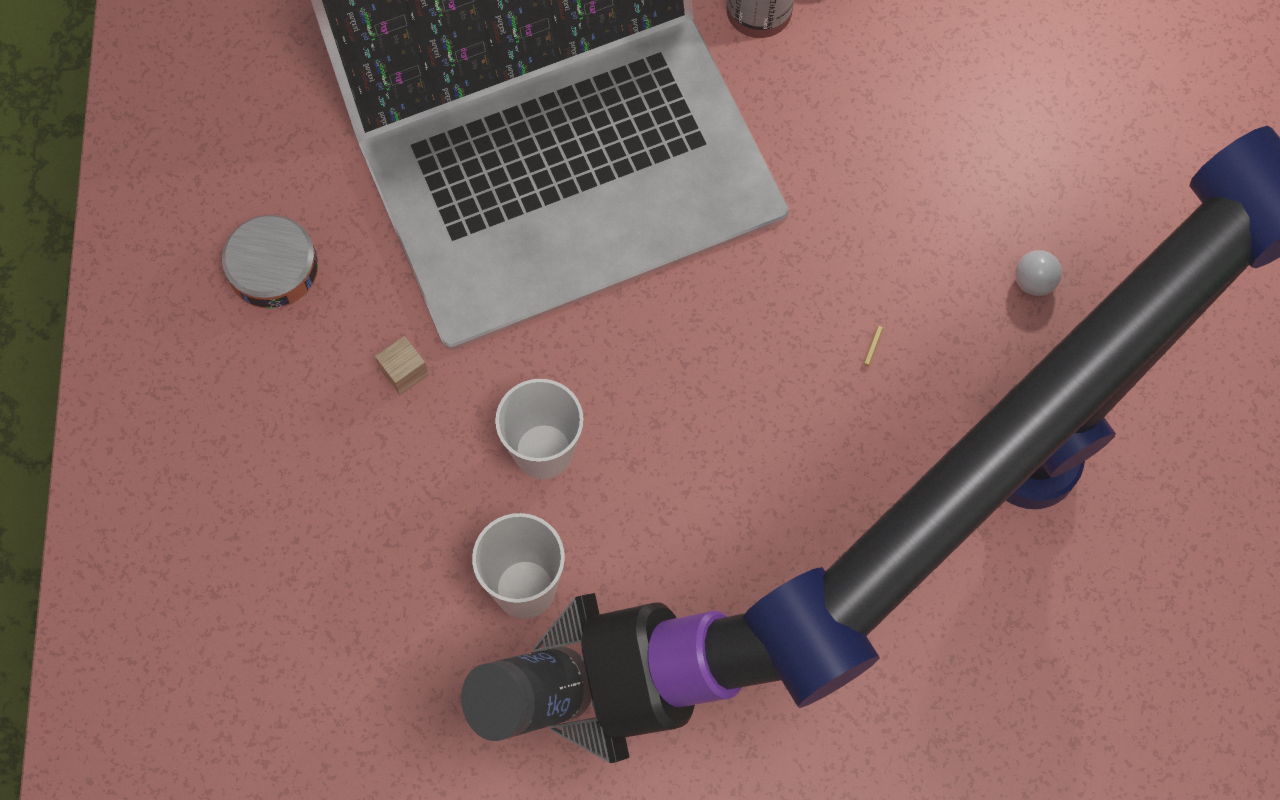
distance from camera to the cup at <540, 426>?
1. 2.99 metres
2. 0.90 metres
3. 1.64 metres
3.
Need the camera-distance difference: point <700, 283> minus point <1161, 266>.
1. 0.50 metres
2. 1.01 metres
1.
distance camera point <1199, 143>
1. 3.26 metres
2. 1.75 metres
2.
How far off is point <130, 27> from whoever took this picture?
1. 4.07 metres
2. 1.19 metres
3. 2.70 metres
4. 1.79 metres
4.
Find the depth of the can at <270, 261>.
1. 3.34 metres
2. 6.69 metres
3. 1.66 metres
3.
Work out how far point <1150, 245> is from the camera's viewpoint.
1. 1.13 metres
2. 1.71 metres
2.
